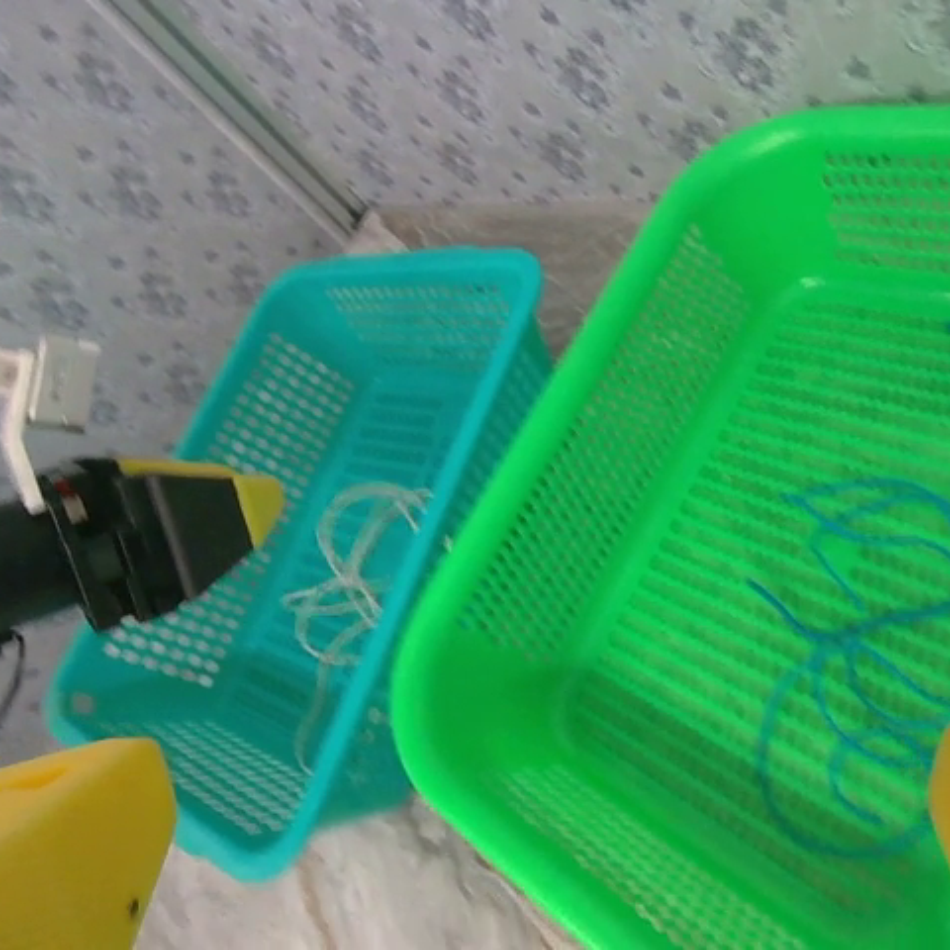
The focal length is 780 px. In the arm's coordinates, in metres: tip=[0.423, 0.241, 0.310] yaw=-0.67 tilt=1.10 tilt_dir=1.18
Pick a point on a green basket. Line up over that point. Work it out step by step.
Green basket: at (630, 713)
Going straight down, the gripper lands at: (905, 913)
Offset right in the picture ≈ -0.109 m
Offset up in the picture ≈ 0.095 m
Picture right, in the arm's axes = (cos(yaw), sin(yaw)) = (cos(-0.67), sin(-0.67)) = (0.784, -0.621)
Picture up, in the arm's axes = (-sin(yaw), cos(yaw)) = (0.621, 0.784)
Move = offset right × picture right + offset up × picture up = -0.109 × (0.784, -0.621) + 0.095 × (0.621, 0.784) = (-0.026, 0.142) m
New position = tip + move = (0.423, 0.241) + (-0.026, 0.142) = (0.397, 0.383) m
Length of the move = √((-0.026)² + 0.142²) = 0.144 m
Lined up before moving (within 0.02 m)? 0.144 ≥ 0.02, so no
